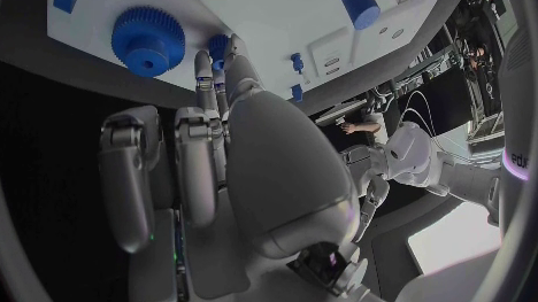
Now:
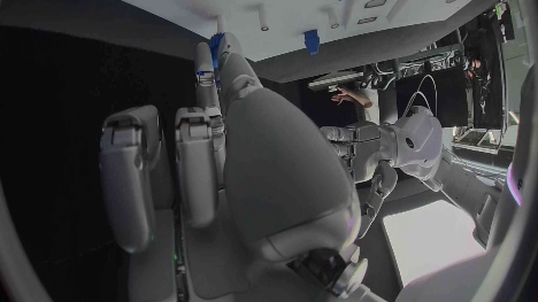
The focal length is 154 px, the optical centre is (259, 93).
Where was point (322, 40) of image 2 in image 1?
[304, 90]
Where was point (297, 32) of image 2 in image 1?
[287, 87]
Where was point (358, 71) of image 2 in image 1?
[361, 99]
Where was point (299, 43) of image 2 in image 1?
[288, 94]
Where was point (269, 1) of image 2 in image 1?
[262, 77]
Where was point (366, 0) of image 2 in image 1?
[323, 62]
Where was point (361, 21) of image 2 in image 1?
[328, 72]
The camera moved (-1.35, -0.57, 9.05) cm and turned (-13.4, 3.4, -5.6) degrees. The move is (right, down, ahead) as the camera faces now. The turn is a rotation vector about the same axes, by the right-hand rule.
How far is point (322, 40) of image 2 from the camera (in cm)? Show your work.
Same point in image 1: (304, 90)
Lens distortion: too large to triangulate
Depth by eye ≈ 23.4 cm
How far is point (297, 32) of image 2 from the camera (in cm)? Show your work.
Same point in image 1: (287, 87)
Lens distortion: too large to triangulate
Depth by eye ≈ 19.6 cm
